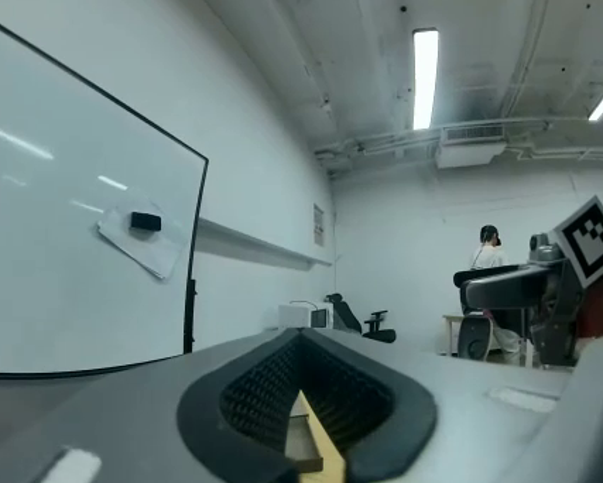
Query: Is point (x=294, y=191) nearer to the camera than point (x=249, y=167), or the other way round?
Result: point (x=249, y=167)
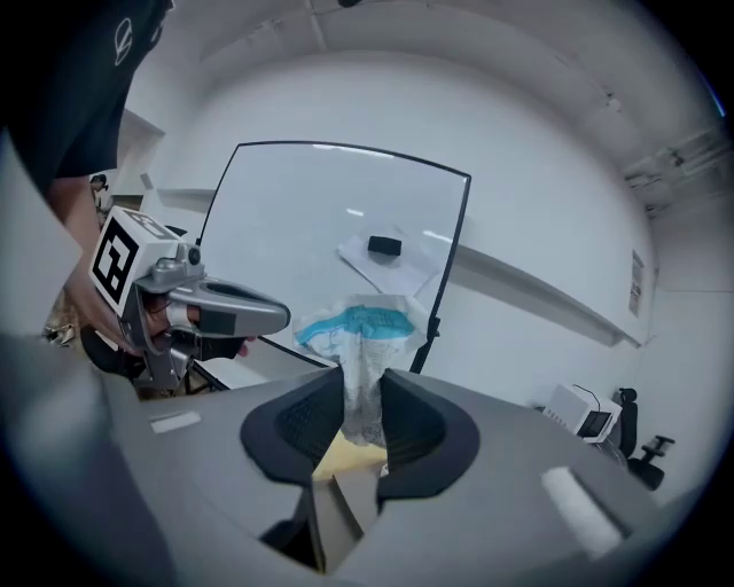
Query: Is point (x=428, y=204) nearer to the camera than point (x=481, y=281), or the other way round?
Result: point (x=428, y=204)
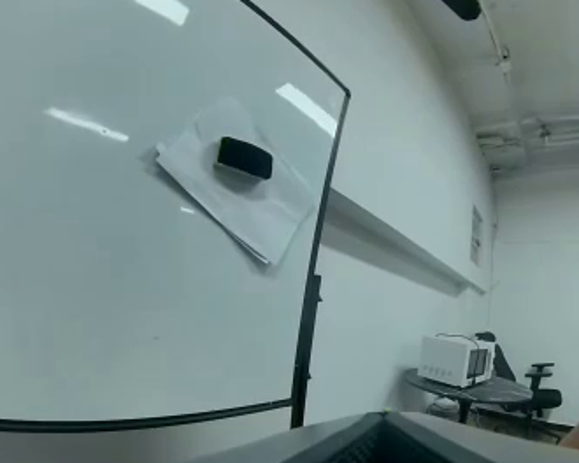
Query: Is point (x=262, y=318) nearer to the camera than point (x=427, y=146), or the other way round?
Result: point (x=262, y=318)
